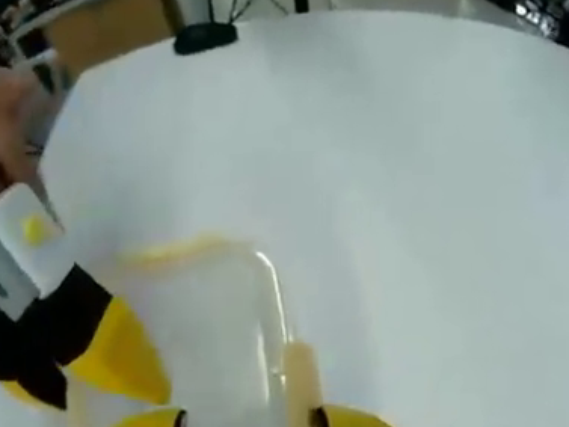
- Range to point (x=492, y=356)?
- Roughly 0.175 m.
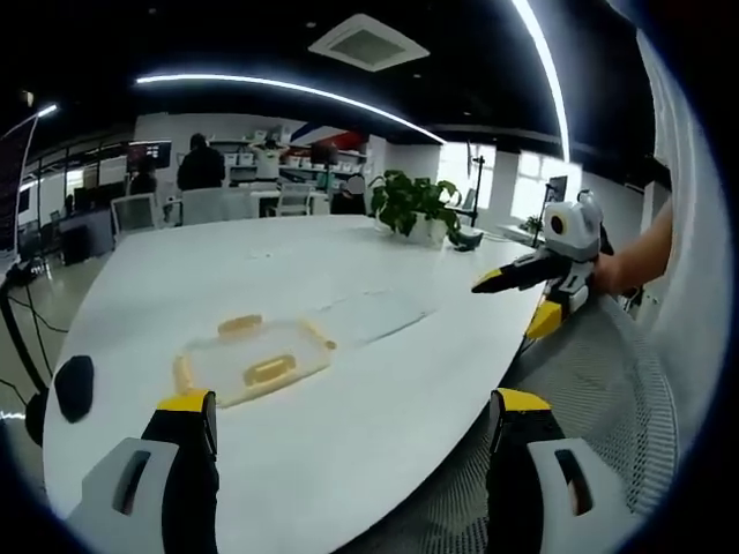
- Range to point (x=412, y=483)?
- Roughly 0.149 m.
